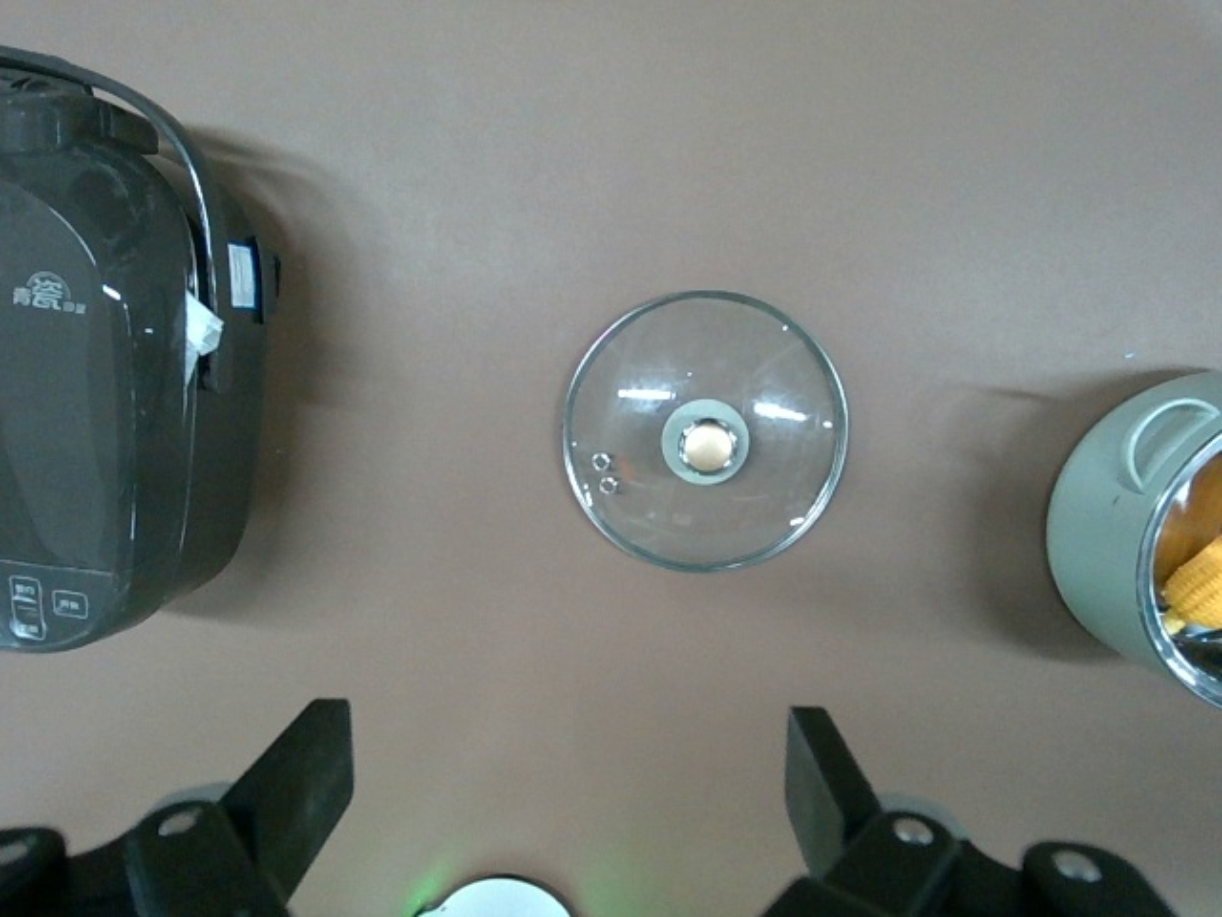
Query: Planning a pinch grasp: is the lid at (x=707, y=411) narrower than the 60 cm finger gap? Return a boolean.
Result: true
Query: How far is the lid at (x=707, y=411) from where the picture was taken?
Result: Close to 59.2 cm.
